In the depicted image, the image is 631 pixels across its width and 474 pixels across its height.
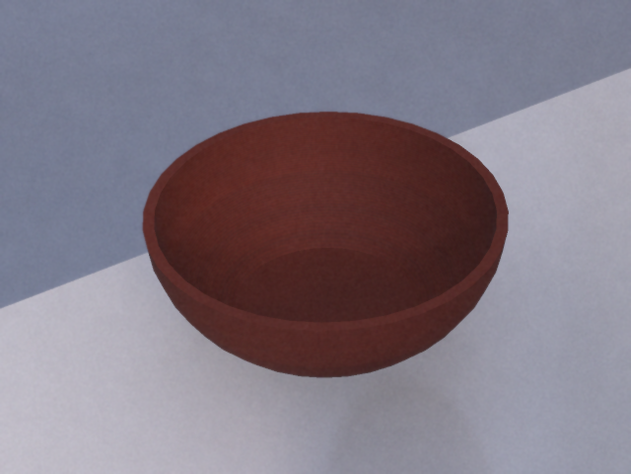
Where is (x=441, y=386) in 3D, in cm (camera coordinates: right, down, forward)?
(3.2, 3.9, 39.8)

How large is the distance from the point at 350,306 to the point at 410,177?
1.68 inches

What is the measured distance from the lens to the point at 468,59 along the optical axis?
6.167 feet

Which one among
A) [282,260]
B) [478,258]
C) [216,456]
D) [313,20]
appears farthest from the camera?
[313,20]

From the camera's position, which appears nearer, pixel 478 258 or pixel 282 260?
pixel 478 258

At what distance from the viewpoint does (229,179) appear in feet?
1.416

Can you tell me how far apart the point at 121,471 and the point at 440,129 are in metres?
1.407

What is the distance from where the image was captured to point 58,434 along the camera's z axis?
1.267ft

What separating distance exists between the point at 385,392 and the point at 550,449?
45 mm

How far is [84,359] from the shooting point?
408 mm

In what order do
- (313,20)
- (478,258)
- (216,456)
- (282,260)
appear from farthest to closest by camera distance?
(313,20)
(282,260)
(478,258)
(216,456)

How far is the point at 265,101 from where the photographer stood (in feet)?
5.947

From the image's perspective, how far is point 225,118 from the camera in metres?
1.784

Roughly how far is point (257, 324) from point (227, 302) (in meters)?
0.054

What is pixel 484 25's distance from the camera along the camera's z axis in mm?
1946

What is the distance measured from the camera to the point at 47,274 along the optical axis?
1561mm

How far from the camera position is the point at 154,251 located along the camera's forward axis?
38.7cm

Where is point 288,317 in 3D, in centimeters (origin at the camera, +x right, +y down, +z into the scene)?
(-0.7, 2.2, 41.4)

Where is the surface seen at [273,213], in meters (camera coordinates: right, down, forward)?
(-0.012, -0.007, 0.438)

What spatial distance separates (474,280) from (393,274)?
2.19 inches

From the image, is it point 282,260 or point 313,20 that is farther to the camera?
point 313,20

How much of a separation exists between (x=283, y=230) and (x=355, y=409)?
68mm
